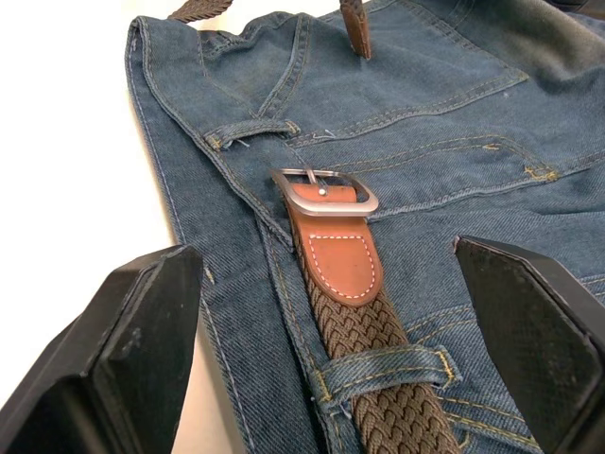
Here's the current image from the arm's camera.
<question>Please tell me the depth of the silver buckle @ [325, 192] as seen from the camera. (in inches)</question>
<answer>About 6.3 in.</answer>
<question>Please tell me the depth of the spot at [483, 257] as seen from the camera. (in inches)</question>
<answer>About 3.5 in.</answer>
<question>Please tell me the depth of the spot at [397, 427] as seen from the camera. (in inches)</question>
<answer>About 4.3 in.</answer>
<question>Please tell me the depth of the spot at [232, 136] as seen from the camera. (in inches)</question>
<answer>About 7.6 in.</answer>
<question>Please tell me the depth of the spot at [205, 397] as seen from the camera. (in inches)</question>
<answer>About 5.0 in.</answer>
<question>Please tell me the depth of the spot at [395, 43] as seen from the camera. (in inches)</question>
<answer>About 11.7 in.</answer>
